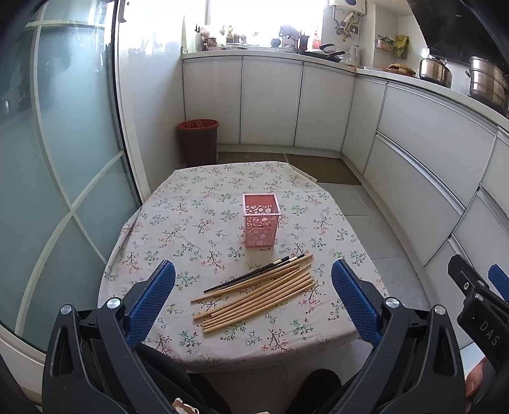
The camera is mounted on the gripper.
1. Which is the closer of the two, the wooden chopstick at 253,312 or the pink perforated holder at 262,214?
wooden chopstick
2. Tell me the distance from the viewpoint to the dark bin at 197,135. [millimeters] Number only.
1073
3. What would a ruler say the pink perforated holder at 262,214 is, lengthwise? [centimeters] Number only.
11.2
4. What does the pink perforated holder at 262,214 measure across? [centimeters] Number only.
6.7
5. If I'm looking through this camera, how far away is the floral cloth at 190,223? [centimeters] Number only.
46.8
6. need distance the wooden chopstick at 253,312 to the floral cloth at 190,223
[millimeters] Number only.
270
